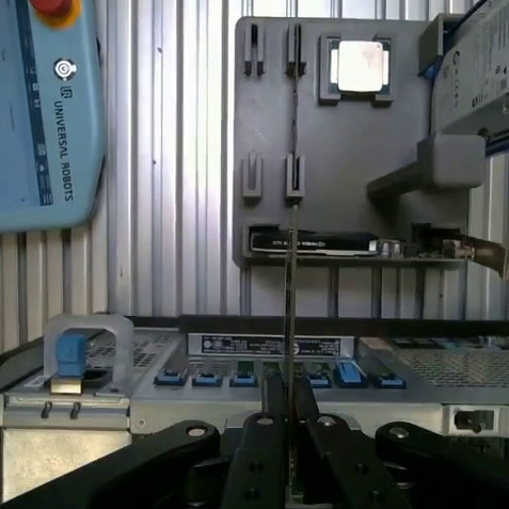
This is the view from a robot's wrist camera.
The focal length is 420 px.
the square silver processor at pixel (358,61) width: 5 cm
